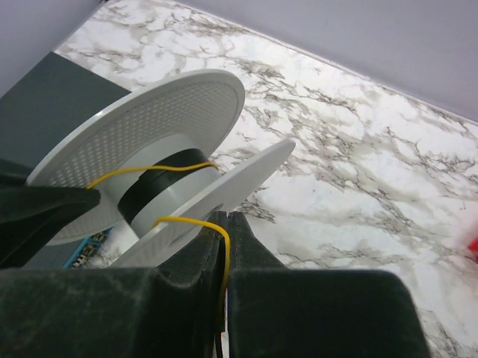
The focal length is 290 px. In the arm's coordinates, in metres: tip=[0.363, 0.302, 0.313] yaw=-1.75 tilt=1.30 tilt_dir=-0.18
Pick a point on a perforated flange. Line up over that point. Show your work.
Perforated flange: pixel (198, 104)
Where the gripper would land: (239, 281)
Error right in the image ≈ -0.023 m
Error up in the image ≈ 0.090 m
Image right, in the arm's axes = (cos(yaw), sin(yaw)) = (cos(-1.75), sin(-1.75)) = (-0.178, -0.984)
Image up, in the arm's axes = (-sin(yaw), cos(yaw)) = (0.984, -0.178)
Move = error right × image right + error up × image up = -0.023 × (-0.178, -0.984) + 0.090 × (0.984, -0.178) = (0.093, 0.007) m
Target = tip + move = (0.363, 0.302) + (0.093, 0.007) = (0.456, 0.309) m
Distance to move = √(0.093² + 0.007²) = 0.093 m
Lined up already (within 0.02 m)? 0.093 ≥ 0.02, so no
